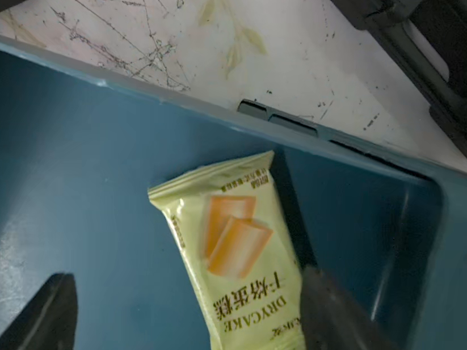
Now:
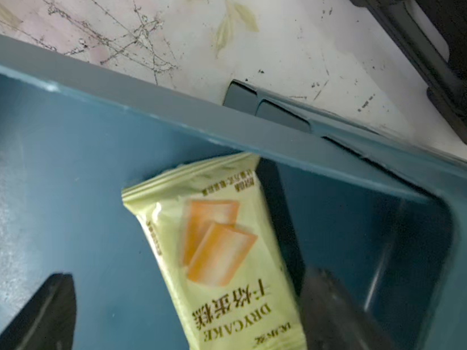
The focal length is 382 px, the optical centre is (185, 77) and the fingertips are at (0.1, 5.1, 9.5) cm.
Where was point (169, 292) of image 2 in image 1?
[192, 284]
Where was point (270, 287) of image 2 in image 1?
[285, 280]
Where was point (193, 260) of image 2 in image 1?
[213, 253]
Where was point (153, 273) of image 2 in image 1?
[176, 266]
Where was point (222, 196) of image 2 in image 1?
[240, 192]
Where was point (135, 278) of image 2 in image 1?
[158, 273]
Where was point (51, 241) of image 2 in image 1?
[82, 238]
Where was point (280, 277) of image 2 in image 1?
[294, 270]
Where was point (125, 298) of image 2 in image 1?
[149, 292]
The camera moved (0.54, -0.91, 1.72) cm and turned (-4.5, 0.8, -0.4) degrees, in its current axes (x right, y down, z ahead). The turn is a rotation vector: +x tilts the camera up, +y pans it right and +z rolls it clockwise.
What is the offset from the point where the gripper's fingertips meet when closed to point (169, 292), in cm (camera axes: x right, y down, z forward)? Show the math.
Match in image 1: (192, 284)
Lens distortion: small
Without the rotation = (192, 284) rotated by (4.5, -0.8, 0.4) degrees = (185, 247)
Shift in y = 247 − 292 = -45 px
Pixels from centre = 247 − 77 = 170 px
Depth = (focal length × move down − pixels from centre × move ahead) ÷ shift = (382 × (-0.91) − 170 × 1.72) ÷ (-45) = (-347.62 − 292.4) ÷ (-45) = -640.02 ÷ (-45) = 14.2 cm
Right of the camera ≈ -0.6 cm
Down from the camera ≈ 7.5 cm
Offset = (right, down, depth) − fingertips = (-0.6, 7.5, 14.2) − (0.1, 5.1, 9.5) = (-0.7, 2.4, 4.7) cm
Would closing now pinch that exact spot? no
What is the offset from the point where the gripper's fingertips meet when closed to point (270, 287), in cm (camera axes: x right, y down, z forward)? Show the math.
Match in image 1: (285, 280)
Lens distortion: small
Without the rotation = (285, 280) rotated by (4.5, -0.8, 0.4) degrees = (274, 243)
Shift in y = 243 − 287 = -44 px
Pixels from centre = 243 − 77 = 166 px
Depth = (focal length × move down − pixels from centre × move ahead) ÷ shift = (382 × (-0.91) − 166 × 1.72) ÷ (-44) = (-347.62 − 285.52) ÷ (-44) = -633.14 ÷ (-44) = 14.4 cm
Right of the camera ≈ 3.2 cm
Down from the camera ≈ 7.4 cm
Offset = (right, down, depth) − fingertips = (3.2, 7.4, 14.4) − (0.1, 5.1, 9.5) = (3.1, 2.3, 4.9) cm
Would closing now pinch that exact spot? no
